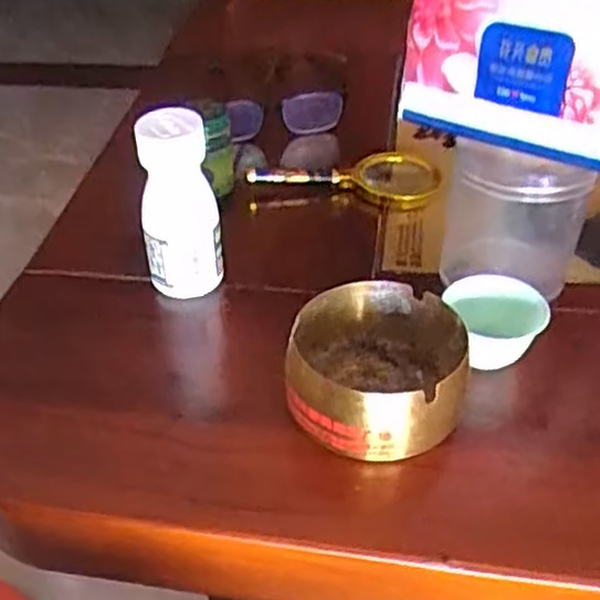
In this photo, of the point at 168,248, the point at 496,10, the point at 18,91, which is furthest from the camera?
the point at 18,91

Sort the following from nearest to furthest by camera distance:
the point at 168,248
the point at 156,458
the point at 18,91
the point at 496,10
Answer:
the point at 156,458
the point at 496,10
the point at 168,248
the point at 18,91

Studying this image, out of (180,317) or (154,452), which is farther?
(180,317)

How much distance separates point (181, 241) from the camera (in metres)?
0.484

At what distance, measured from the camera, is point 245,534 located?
34.8 cm

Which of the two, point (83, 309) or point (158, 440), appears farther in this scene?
point (83, 309)

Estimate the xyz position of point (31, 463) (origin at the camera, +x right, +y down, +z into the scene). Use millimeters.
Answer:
(-148, 90, 379)

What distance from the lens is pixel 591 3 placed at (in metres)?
0.403

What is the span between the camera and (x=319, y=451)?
38.7 cm

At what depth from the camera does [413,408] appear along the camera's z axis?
14.31 inches

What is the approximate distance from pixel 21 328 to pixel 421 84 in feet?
0.972

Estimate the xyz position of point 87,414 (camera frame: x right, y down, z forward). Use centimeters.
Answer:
(-12.4, 6.8, 40.9)

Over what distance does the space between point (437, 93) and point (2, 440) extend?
1.055 ft

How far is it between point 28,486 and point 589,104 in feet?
1.165

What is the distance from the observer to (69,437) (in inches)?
15.55

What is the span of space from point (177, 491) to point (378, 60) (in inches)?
23.81

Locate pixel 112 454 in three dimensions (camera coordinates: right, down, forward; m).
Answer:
(-0.105, 0.087, 0.389)

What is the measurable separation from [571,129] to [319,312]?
0.164 meters

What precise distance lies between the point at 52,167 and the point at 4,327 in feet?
6.201

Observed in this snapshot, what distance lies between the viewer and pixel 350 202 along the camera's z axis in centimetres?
61.4

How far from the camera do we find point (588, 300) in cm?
50.6

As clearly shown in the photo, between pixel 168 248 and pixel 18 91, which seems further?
pixel 18 91

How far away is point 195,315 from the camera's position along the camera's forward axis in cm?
49.6
